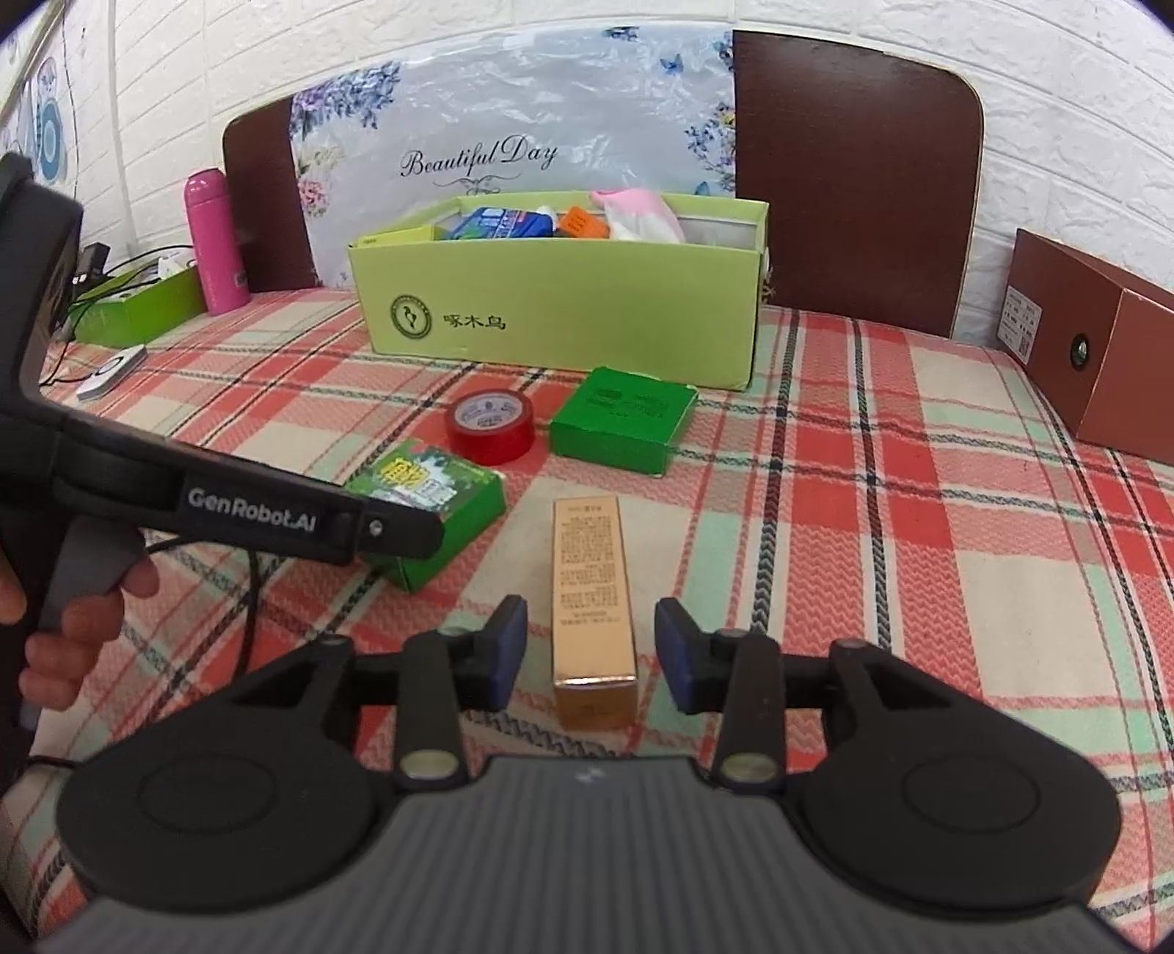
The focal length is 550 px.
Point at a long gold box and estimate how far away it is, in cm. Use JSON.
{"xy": [593, 579], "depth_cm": 15.0}
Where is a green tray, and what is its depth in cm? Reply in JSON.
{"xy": [139, 309], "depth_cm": 48.4}
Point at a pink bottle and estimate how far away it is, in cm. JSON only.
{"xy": [215, 239], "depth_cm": 52.1}
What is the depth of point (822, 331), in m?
0.376
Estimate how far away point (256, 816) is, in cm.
4.1
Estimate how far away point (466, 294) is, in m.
0.330
